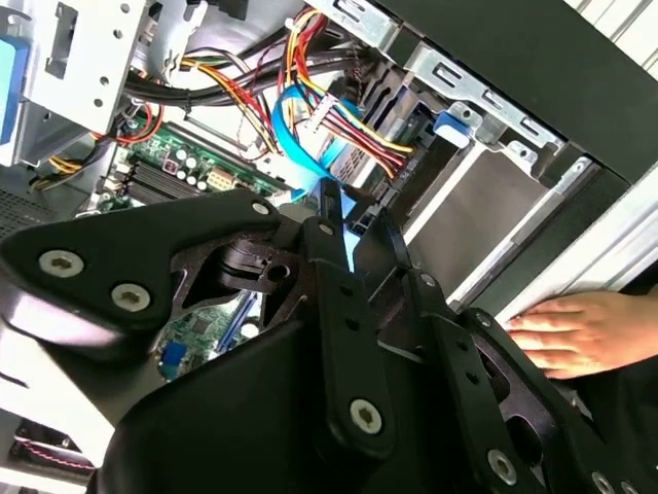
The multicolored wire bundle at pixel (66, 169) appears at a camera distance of 0.296 m.
